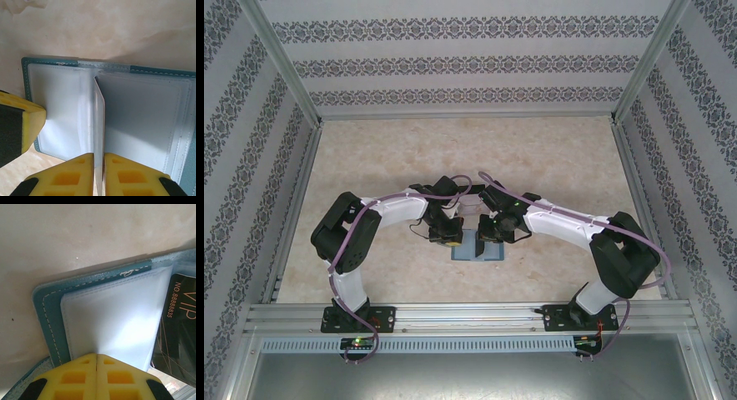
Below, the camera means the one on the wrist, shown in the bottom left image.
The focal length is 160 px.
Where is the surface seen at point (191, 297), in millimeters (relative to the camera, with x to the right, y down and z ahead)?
(52, -2, 89)

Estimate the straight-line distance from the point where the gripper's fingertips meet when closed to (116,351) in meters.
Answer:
0.01

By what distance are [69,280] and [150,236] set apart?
43 mm

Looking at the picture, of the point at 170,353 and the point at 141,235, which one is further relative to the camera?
the point at 170,353

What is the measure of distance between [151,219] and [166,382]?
0.20m

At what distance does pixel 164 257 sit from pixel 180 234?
0.01m

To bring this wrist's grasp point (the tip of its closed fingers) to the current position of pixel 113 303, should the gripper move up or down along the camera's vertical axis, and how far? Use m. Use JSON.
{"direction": "up", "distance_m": 0.034}

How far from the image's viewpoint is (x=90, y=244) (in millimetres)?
63

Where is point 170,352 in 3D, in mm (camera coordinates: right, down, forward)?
(52, 36, 115)

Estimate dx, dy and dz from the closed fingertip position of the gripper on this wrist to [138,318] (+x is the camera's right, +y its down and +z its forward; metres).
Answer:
(0.025, -0.026, 0.001)

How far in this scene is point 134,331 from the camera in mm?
99

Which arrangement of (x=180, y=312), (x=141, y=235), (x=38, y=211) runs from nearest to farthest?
(x=38, y=211) < (x=141, y=235) < (x=180, y=312)

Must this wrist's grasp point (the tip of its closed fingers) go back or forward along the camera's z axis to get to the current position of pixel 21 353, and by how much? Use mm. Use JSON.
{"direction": "back", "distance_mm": 19}

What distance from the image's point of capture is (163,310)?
0.10 metres

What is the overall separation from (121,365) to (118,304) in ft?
0.10

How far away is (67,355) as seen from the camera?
0.275 feet

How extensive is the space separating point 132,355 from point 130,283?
0.06 meters

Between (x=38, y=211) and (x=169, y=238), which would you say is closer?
(x=38, y=211)

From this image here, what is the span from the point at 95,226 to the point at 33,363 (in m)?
0.07

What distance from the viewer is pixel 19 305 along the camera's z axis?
0.206 ft

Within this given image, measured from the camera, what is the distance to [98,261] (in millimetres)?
69

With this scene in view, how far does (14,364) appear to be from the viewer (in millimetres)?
76

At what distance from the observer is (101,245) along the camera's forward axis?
0.07 m

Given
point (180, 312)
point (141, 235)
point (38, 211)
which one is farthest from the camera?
point (180, 312)

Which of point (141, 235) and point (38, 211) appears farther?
point (141, 235)

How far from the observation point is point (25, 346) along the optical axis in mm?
74

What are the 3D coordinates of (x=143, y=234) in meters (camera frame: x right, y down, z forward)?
(0.020, -0.030, 0.072)
